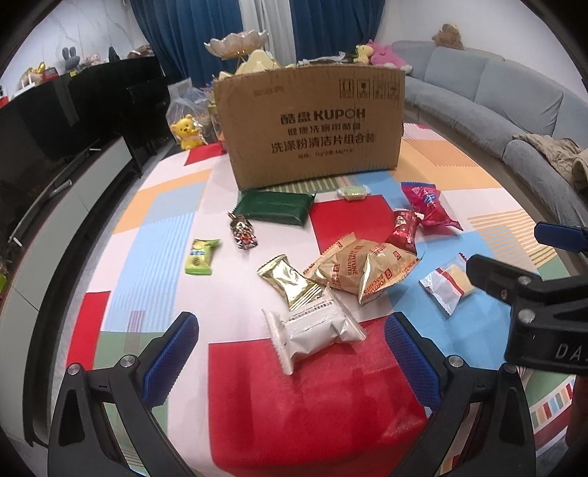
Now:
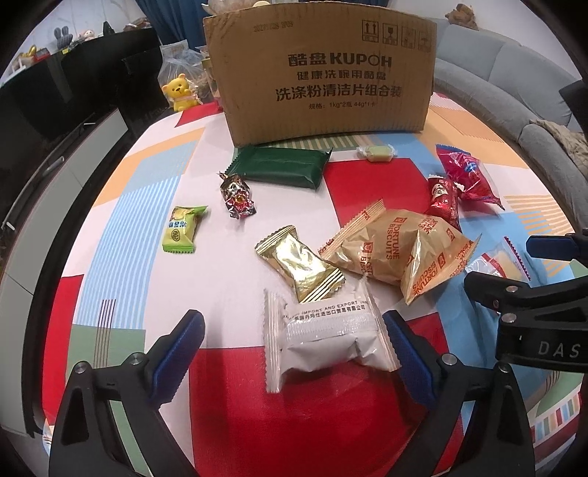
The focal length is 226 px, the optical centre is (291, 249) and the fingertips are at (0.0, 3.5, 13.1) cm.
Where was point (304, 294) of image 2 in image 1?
[292, 301]
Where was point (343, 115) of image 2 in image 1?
[326, 162]
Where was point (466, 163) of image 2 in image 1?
[426, 196]
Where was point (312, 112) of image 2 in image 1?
[300, 161]
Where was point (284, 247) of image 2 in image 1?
[278, 270]
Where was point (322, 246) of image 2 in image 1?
[306, 268]
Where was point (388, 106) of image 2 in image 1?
[364, 151]
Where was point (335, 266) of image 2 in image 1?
[314, 282]
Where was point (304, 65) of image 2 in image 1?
[293, 123]
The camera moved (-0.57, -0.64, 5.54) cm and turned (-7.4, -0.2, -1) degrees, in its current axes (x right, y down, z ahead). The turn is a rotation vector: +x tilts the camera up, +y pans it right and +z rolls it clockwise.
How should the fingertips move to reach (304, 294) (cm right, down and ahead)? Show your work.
In image 1: (292, 301)
Lens distortion: small
Corrected for the turn = (292, 301) rotated by (7.4, 0.2, 1) degrees = (292, 271)
Disparity in y = 271 - 294 = -23 px
Pixels from centre = 271 - 249 = 22 px
Depth = (focal length · move down - pixels from centre · move ahead) / disparity = (226 · (-0.64) - 22 · 5.54) / (-23) = (-144.64 - 121.88) / (-23) = -266.52 / (-23) = 11.6 cm
Right of the camera = (x - centre x) · depth / focal length = (304 - 291) · 11.6 / 226 = 0.7 cm
Down from the camera = (y - centre y) · depth / focal length = (294 - 249) · 11.6 / 226 = 2.3 cm
From the fingertips = (right, down, depth) - fingertips = (0.7, 2.3, 11.6) - (0.0, 3.5, 13.1) = (0.7, -1.2, -1.5) cm
Would closing now pinch that exact spot? maybe
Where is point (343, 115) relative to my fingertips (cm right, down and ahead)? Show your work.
In image 1: (326, 162)
Lens distortion: too large to triangulate
Depth ≈ 20.2 cm
Right of the camera ≈ 5.4 cm
Down from the camera ≈ -14.0 cm
From the fingertips = (right, down, depth) - fingertips = (5.4, -14.0, 20.2) - (0.0, 3.5, 13.1) = (5.4, -17.5, 7.1) cm
Would closing now pinch that exact spot? no
